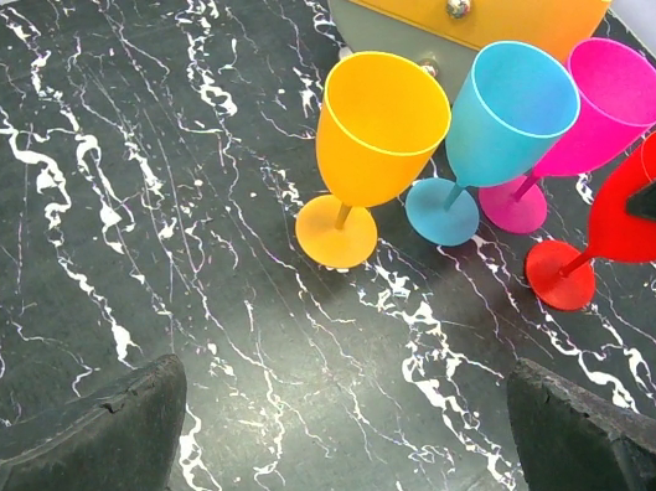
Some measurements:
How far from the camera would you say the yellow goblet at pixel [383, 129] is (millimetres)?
Somewhere near 401 mm.
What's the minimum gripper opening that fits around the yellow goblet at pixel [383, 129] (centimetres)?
Around 7.0 cm across.
